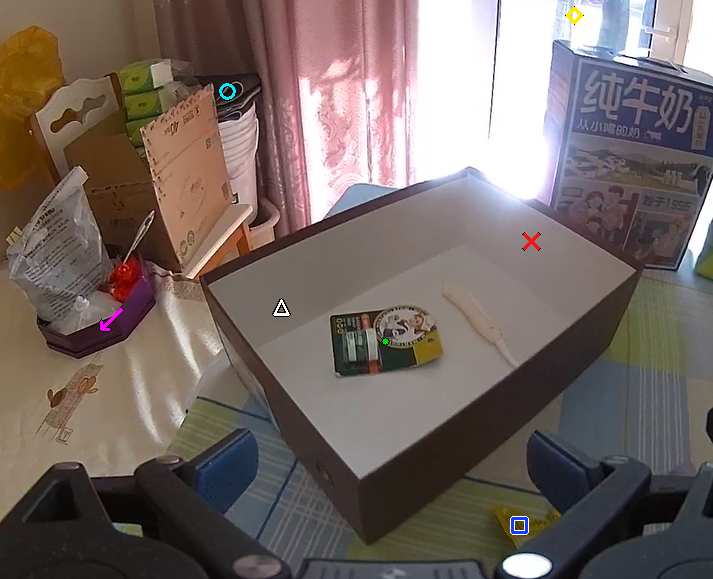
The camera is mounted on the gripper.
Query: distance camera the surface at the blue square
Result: 30.4 centimeters.
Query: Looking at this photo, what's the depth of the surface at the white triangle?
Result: 45.9 centimeters.
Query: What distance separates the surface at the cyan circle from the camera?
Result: 124.5 centimeters.
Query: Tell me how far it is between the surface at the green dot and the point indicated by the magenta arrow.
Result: 68.5 centimeters.
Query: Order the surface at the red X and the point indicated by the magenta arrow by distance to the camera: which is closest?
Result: The surface at the red X.
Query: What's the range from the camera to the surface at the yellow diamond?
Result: 129.3 centimeters.
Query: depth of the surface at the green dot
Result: 46.3 centimeters.
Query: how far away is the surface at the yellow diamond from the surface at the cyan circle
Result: 120.1 centimeters.
